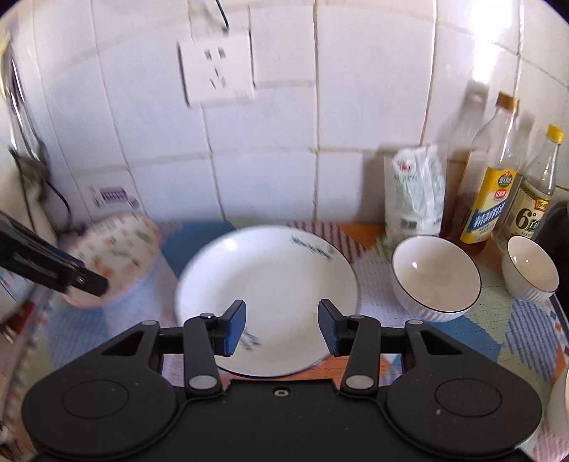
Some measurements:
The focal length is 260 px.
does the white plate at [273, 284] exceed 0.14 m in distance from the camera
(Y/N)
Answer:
Y
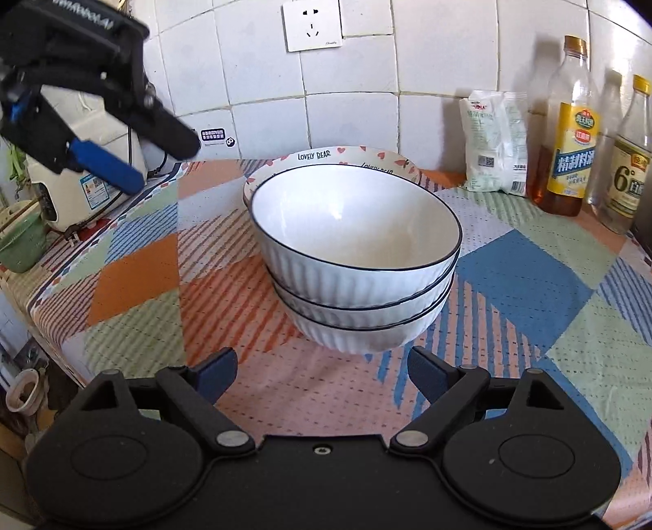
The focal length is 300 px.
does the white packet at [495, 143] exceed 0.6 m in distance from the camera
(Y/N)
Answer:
N
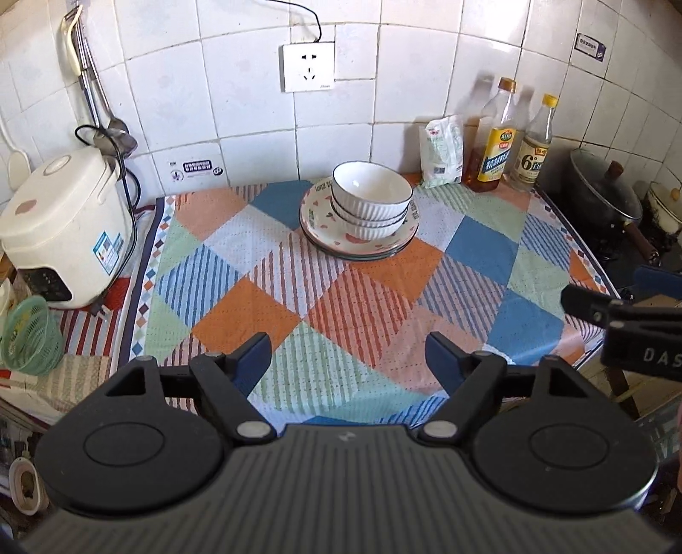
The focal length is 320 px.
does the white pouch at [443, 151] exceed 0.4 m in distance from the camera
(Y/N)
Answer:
Y
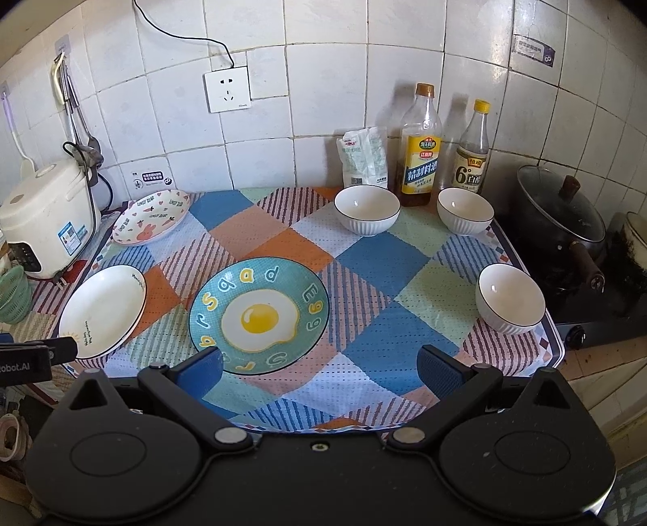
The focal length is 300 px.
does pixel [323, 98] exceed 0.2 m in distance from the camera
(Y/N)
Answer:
Y
